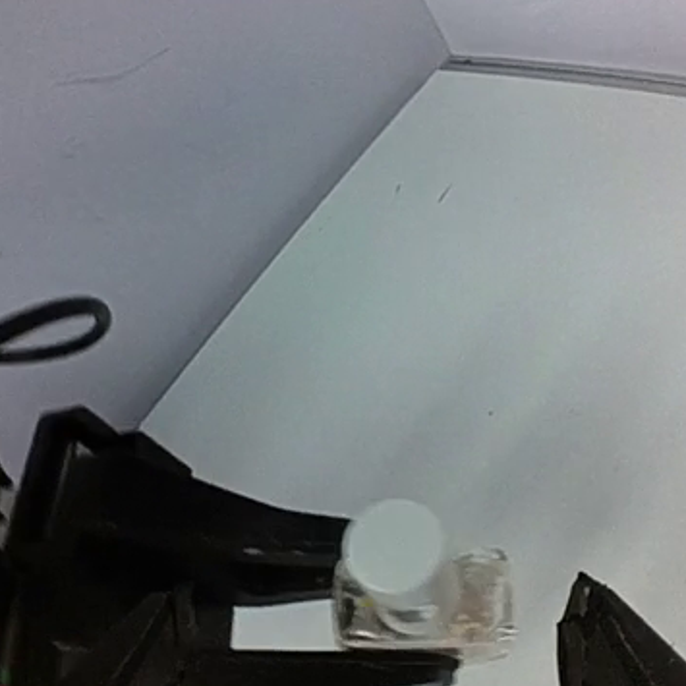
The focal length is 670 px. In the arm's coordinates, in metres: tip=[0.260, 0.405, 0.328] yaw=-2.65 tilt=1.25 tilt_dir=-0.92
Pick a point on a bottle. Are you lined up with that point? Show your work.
Bottle: at (429, 596)
Spot straight below the gripper: (466, 649)
Offset right in the picture ≈ -0.001 m
Offset up in the picture ≈ 0.007 m
Picture right, in the arm's axes = (cos(yaw), sin(yaw)) = (cos(-2.65), sin(-2.65)) = (-0.882, -0.472)
Picture up, in the arm's axes = (-sin(yaw), cos(yaw)) = (0.472, -0.882)
Move = offset right * picture right + offset up * picture up = -0.001 * (-0.882, -0.472) + 0.007 * (0.472, -0.882) = (0.004, -0.006) m
Target = tip + move = (0.260, 0.405) + (0.004, -0.006) = (0.264, 0.399) m
Length of the move = sqrt(0.004^2 + (-0.006)^2) = 0.007 m
Lined up (within 0.02 m)? 0.007 < 0.02, so yes
